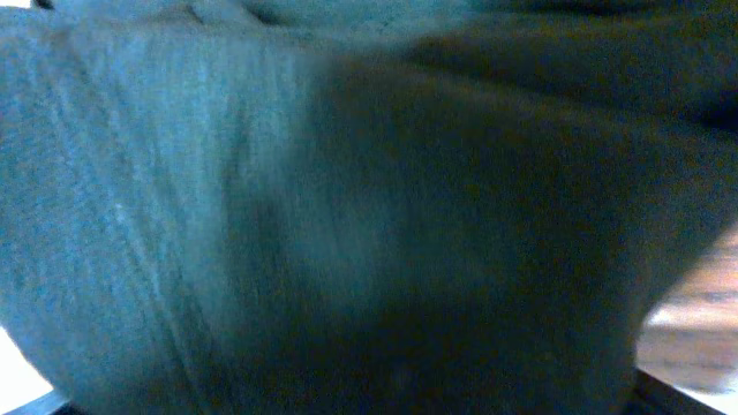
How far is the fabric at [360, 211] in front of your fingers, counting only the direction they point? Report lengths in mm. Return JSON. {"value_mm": 13}
